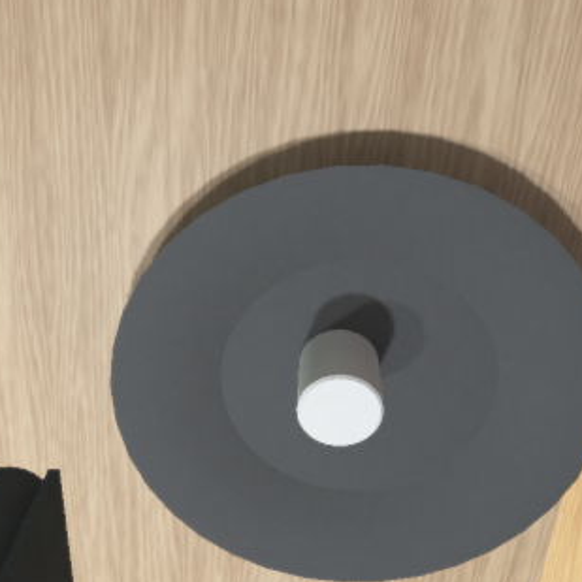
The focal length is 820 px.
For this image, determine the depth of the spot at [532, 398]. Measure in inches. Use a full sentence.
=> The range from the camera to the spot at [532, 398] is 14.7 in.
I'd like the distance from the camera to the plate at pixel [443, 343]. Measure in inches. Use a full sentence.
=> Looking through the camera, the plate at pixel [443, 343] is about 14.4 in away.
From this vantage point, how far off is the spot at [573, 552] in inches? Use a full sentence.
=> The spot at [573, 552] lies at roughly 16.9 in from the camera.
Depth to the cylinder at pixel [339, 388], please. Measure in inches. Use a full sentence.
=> Along the camera's viewing axis, the cylinder at pixel [339, 388] is 13.2 in out.
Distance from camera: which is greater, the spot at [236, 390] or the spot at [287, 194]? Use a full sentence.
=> Of the spot at [236, 390] and the spot at [287, 194], the more remote from the camera is the spot at [236, 390].
